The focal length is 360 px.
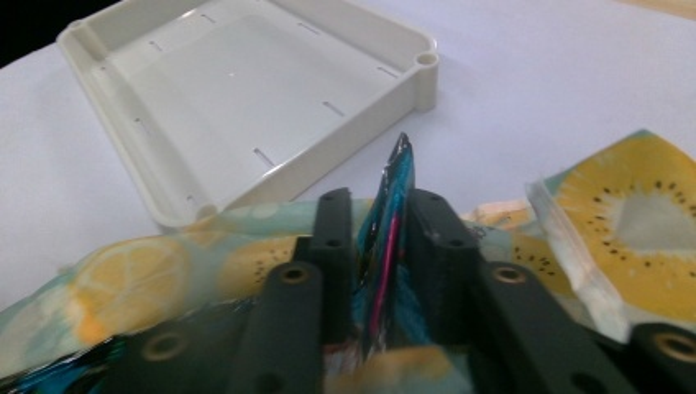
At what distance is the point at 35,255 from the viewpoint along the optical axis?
0.782ft

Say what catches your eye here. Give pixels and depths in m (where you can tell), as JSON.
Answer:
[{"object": "packet", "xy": [399, 164]}, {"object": "bag", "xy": [164, 278], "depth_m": 0.119}]

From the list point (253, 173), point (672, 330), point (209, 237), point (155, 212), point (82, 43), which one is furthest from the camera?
point (82, 43)

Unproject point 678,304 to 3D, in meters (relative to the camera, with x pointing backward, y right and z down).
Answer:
(-0.104, 0.097, 0.032)

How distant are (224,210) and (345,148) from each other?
8.6 centimetres

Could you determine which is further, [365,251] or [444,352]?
[365,251]

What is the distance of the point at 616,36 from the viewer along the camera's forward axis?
26.4 centimetres

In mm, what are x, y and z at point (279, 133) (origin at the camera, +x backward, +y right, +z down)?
(-262, -49, -46)

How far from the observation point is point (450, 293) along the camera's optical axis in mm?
78

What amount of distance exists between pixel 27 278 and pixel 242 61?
0.754 feet

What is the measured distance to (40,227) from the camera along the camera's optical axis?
0.252 m

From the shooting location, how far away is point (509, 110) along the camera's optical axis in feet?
0.787

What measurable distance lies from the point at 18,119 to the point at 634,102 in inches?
19.95

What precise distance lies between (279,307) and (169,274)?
75 mm

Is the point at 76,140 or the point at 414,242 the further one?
the point at 76,140

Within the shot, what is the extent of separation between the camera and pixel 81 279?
0.415ft

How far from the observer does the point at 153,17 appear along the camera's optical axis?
1.262ft

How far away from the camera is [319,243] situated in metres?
0.080
